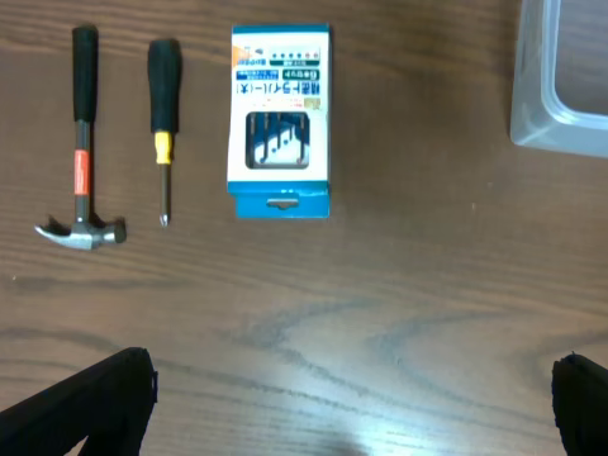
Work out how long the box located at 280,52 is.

14.8 centimetres

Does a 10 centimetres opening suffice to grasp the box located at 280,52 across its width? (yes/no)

Yes

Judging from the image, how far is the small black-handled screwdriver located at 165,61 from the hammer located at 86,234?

15.1 centimetres

